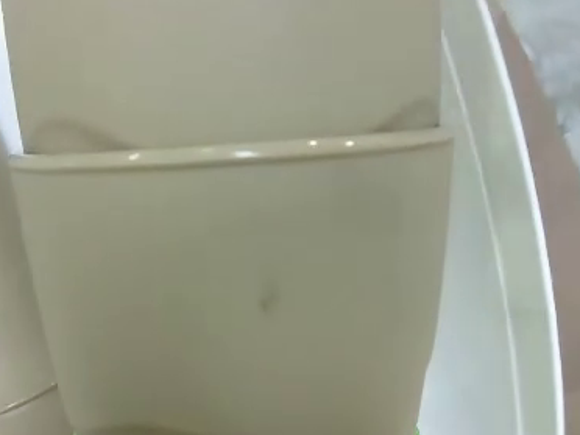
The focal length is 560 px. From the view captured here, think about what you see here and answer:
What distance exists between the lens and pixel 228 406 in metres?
0.069

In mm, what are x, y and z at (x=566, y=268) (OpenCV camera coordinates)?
(235, 40, 432)

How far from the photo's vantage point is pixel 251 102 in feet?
0.189

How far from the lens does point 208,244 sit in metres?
0.060

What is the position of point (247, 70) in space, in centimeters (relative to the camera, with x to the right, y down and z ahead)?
(-0.4, -1.5, 5.7)

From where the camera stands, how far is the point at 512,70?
1.561 ft

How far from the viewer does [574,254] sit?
437 millimetres

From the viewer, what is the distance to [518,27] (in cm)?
51.2

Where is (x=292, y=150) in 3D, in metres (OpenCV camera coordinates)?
(0.000, -0.007, 0.059)

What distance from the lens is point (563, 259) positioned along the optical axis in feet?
1.422

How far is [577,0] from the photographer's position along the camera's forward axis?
17.11 inches

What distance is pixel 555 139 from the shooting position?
468 mm
